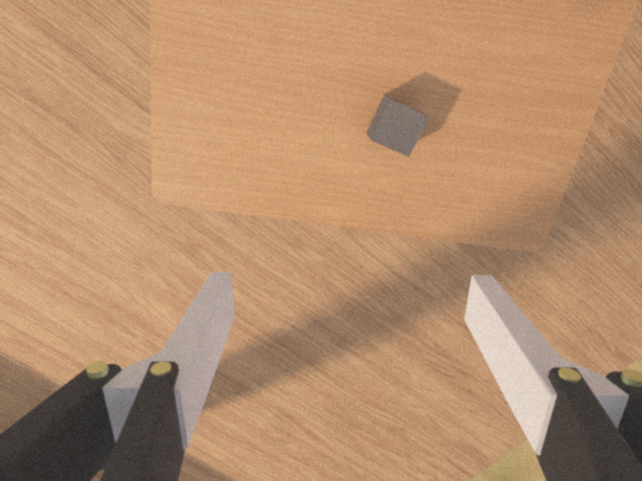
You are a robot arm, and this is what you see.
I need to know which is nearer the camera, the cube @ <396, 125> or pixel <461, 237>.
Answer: The cube @ <396, 125>, it seems.
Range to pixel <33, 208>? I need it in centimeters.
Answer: 38.3 centimetres, roughly.
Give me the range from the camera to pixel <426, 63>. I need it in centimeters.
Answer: I'd say 33.8 centimetres.
